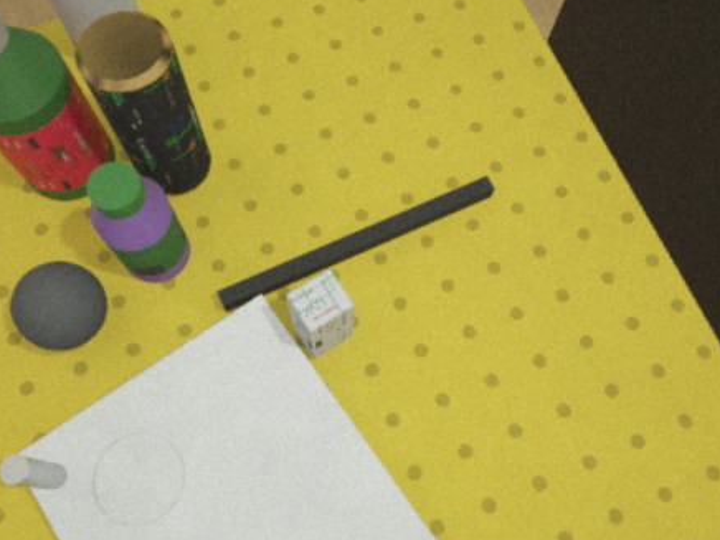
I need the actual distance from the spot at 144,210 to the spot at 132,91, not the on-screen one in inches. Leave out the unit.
2.6
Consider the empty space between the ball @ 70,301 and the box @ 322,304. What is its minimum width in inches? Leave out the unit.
4.6
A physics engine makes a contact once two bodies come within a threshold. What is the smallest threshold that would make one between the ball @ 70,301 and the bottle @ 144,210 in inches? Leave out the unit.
0.7
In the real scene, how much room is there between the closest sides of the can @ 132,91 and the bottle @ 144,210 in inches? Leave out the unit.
0.7
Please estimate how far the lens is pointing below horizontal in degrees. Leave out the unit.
70
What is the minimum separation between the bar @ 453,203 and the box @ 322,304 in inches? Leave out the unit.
1.0
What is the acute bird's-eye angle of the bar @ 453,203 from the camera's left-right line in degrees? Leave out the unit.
26
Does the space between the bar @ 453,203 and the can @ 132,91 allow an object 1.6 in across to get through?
Yes.
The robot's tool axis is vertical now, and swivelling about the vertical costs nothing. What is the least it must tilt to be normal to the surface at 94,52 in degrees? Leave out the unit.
0
